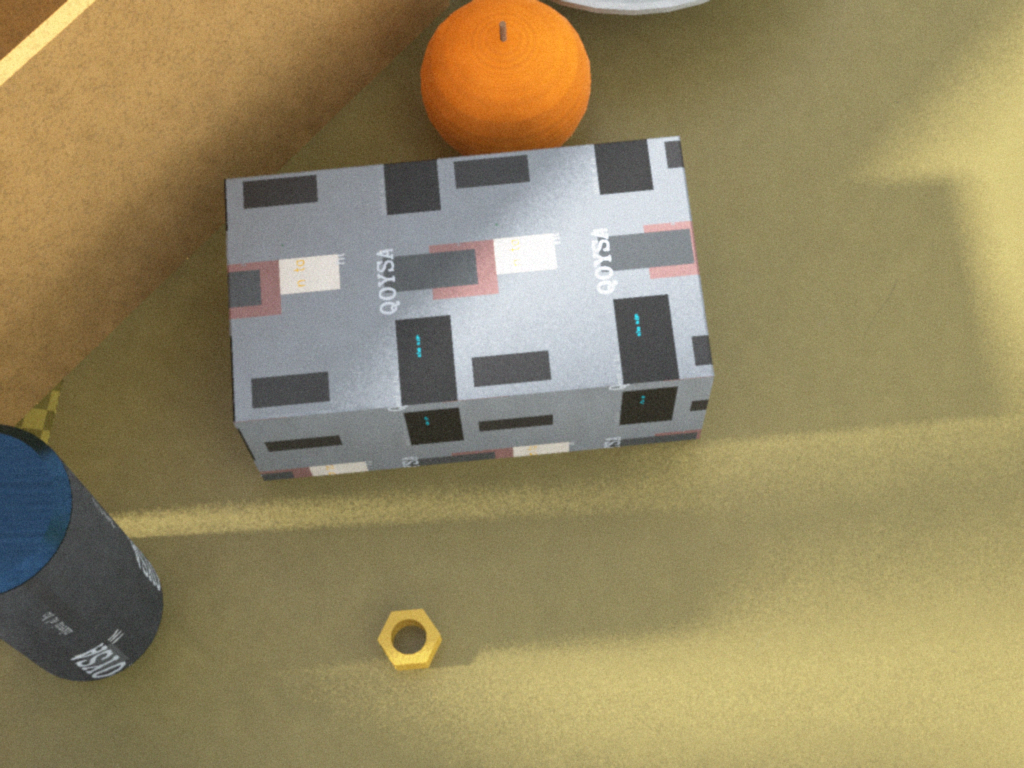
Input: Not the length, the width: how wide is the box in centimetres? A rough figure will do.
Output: 11
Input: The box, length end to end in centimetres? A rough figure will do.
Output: 16
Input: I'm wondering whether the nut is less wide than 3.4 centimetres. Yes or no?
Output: Yes.
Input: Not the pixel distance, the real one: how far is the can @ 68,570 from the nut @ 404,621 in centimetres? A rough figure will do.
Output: 14
